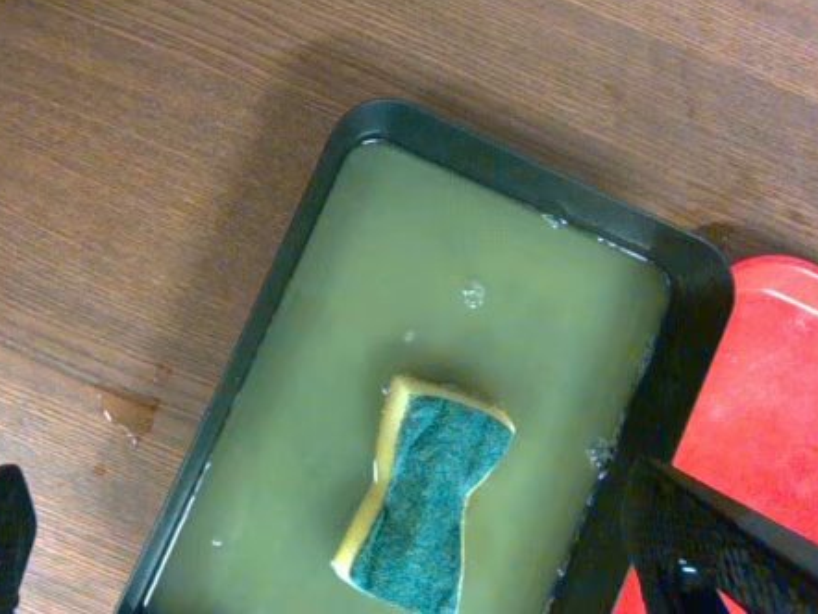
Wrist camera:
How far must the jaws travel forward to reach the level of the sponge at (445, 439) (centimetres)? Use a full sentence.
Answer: Projected onto the approach axis, the distance from the fingertips to the sponge at (445, 439) comes to 13.1 centimetres.
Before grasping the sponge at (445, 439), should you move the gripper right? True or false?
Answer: True.
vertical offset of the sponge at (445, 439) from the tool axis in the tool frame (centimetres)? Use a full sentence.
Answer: The gripper's vertical error to the sponge at (445, 439), expressed in its own frame, is 10.1 centimetres down.
